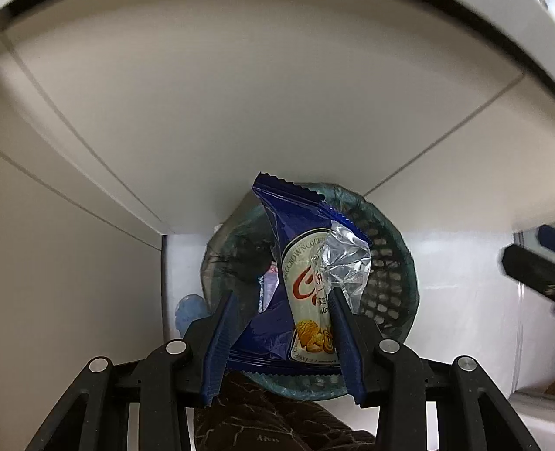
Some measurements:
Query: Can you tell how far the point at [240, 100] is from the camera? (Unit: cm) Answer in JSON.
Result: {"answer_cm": 19.8}
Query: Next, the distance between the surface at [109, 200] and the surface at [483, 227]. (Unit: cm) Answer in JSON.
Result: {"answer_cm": 103.3}
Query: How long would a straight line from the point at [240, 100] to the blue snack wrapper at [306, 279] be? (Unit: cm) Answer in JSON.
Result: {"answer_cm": 16.0}
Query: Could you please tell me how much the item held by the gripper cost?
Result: I'm sorry, but the photo doesn't show what the held item cost.
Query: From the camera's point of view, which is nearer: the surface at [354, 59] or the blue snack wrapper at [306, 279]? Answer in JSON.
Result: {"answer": "blue snack wrapper at [306, 279]"}
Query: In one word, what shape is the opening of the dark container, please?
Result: Round
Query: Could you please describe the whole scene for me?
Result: A black gripper is holding a shiny, crumpled dark blue wrapper with a cream and golden design. Beneath it is a dark, round, bin-like container, with pale, flat surfaces around it. Something dark brown and wrinkled is visible at the bottom of the view.
